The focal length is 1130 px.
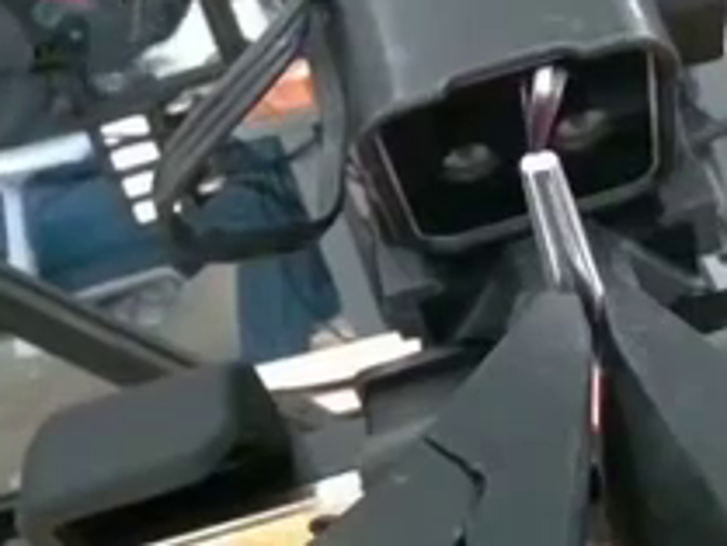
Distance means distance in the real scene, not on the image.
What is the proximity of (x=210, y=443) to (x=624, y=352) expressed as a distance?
0.341 feet

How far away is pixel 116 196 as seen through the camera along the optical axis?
179.4 cm

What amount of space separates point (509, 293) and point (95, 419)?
0.236 ft

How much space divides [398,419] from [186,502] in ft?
0.133

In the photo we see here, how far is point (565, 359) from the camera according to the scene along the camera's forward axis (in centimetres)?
9.0

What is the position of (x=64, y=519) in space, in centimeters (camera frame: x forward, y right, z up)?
(18.8, -4.6, -3.8)

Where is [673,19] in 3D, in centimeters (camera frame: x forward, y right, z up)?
(16.7, 4.8, 3.9)

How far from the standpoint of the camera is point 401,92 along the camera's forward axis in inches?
6.16

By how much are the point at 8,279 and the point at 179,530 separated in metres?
0.351

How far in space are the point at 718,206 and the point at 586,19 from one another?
52 mm

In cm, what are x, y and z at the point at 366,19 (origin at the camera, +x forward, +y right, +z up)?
(16.6, 0.1, 3.8)

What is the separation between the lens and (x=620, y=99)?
16.8 cm

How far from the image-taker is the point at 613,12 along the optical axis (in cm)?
15.4

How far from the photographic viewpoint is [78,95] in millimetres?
1792

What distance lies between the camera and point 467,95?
0.162 m

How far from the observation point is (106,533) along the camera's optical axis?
199 mm

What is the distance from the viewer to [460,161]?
6.81 inches
